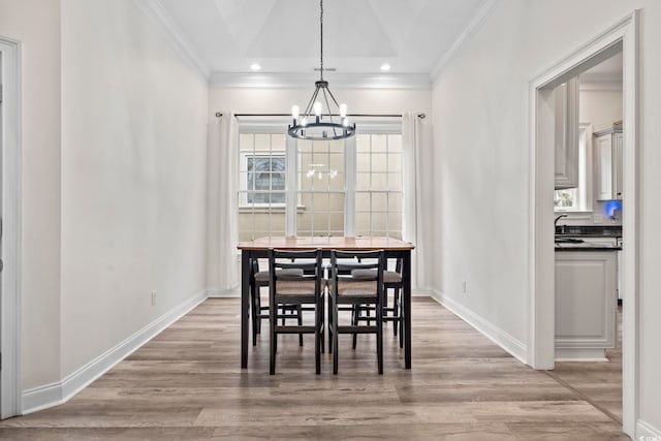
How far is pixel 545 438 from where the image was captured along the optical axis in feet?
7.33

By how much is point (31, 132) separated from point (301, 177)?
13.3 ft

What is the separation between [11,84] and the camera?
2.38m

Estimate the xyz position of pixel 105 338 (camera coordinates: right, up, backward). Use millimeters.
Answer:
(-1617, -848, -3170)

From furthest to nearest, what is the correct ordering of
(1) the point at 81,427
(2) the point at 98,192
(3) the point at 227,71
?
1. (3) the point at 227,71
2. (2) the point at 98,192
3. (1) the point at 81,427

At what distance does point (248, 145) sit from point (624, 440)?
535cm

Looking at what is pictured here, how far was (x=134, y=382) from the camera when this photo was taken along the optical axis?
2.96 meters

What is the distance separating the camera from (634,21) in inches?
85.5

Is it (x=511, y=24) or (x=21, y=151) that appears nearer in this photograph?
(x=21, y=151)

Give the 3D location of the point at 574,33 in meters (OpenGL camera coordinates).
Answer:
(1.51, 1.16, -2.73)

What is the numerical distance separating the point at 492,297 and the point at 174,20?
4.08 meters

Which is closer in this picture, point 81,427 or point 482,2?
point 81,427

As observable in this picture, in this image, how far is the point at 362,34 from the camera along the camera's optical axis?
5328 mm

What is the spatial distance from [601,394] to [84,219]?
347 cm

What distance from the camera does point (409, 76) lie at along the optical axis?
241 inches

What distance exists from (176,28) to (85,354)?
328cm

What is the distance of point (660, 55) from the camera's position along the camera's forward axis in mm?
2027

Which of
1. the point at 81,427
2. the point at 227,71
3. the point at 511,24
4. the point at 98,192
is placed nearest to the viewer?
the point at 81,427

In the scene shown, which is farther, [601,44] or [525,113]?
[525,113]

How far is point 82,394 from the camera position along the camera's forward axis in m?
2.76

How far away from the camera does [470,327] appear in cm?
441

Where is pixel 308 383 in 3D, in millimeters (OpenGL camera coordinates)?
(-149, -1096, -2957)

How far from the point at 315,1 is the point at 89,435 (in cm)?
459
